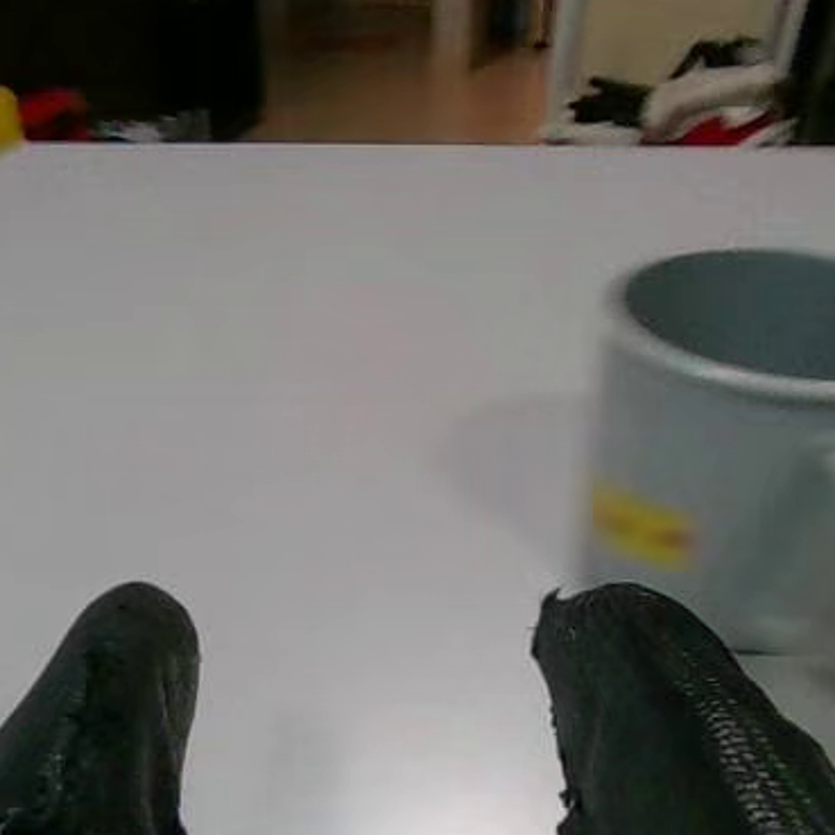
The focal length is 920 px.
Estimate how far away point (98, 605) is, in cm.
9.2
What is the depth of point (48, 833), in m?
0.063
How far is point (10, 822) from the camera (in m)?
0.062
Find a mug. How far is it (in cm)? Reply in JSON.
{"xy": [738, 446], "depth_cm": 19.0}
